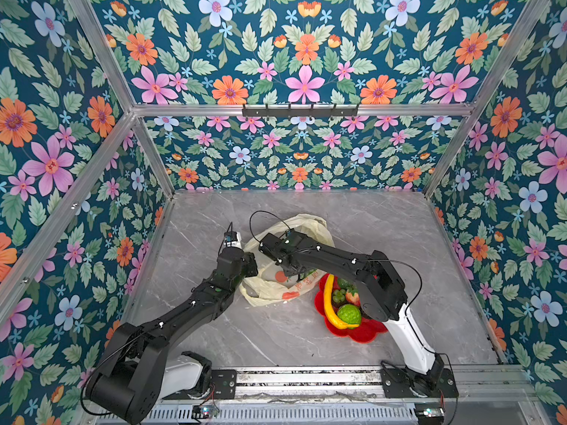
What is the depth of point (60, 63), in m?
0.68
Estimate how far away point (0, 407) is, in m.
0.54
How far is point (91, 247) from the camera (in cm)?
79.9
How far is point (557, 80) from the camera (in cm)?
68.2
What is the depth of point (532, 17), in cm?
73.3
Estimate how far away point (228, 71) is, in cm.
84.9
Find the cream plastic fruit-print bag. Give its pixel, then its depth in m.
(270, 286), 0.880 m
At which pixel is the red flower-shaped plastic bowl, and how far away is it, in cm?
(368, 329), 82.7 cm
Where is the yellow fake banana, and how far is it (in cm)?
(334, 317), 81.9 cm
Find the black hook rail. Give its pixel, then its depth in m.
(289, 112), 0.939 m
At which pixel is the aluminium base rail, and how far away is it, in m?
(329, 381), 0.768 m
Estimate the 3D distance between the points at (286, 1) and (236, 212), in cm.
74.2
